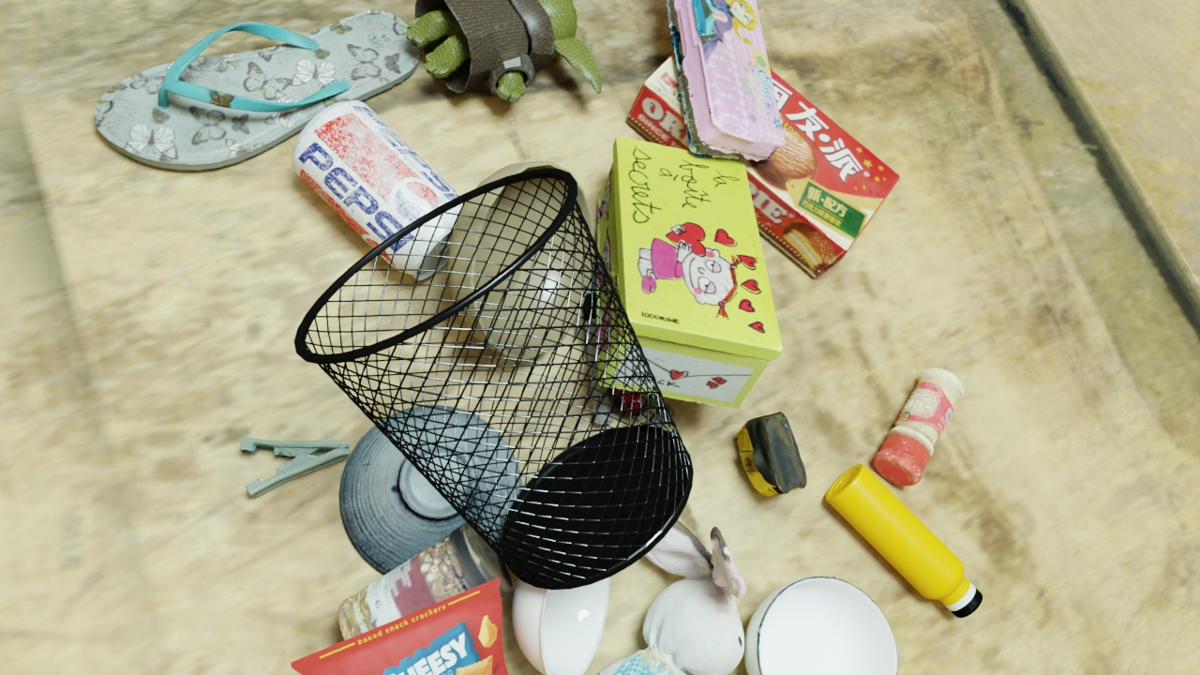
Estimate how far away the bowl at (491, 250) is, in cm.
67.0
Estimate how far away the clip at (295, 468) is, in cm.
62.4
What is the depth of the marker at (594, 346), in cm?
71.6
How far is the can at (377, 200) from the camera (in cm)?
67.9
